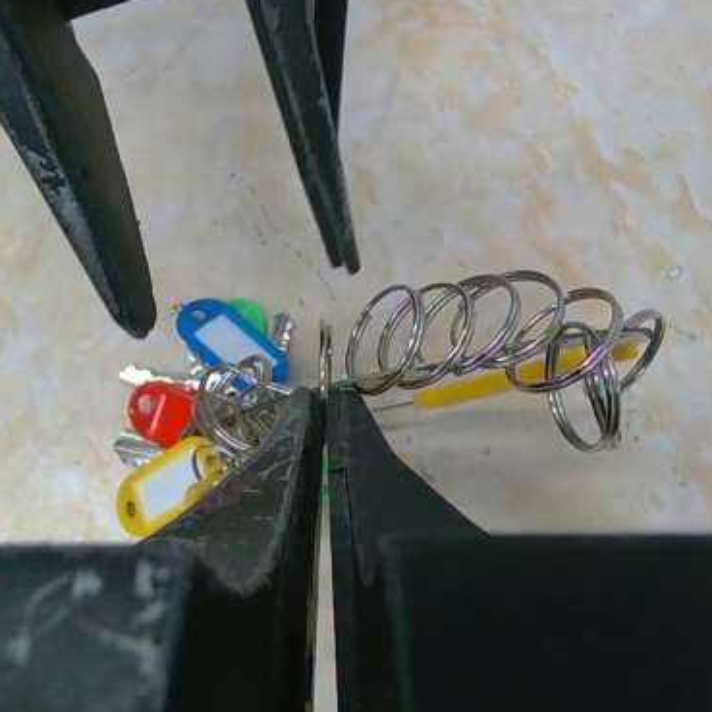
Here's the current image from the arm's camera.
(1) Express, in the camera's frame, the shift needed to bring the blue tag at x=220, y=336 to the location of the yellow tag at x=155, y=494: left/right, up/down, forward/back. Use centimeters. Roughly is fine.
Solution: Left: 2cm / down: 5cm / back: 2cm.
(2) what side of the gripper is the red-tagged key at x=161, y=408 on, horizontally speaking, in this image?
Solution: Left.
